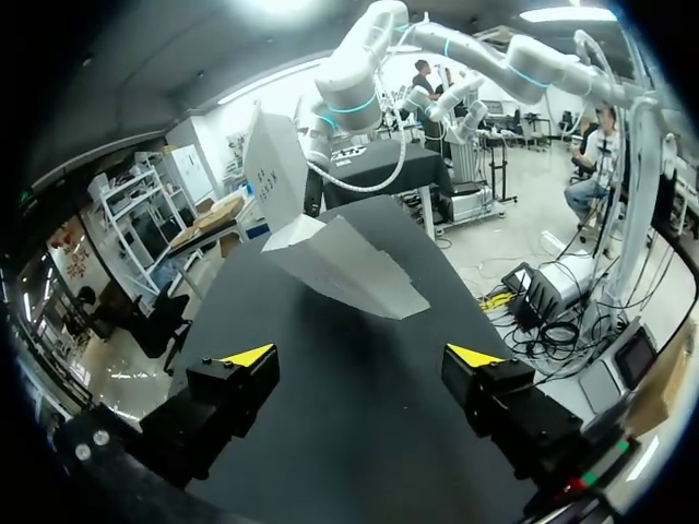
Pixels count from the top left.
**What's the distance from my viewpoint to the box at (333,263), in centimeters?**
19.6 centimeters

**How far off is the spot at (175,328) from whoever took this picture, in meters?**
1.245 meters

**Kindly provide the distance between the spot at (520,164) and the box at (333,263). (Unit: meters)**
4.052 meters

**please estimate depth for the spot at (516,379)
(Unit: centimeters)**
6.2 centimeters

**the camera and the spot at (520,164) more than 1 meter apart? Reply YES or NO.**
YES

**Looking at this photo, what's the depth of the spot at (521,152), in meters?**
3.277 meters

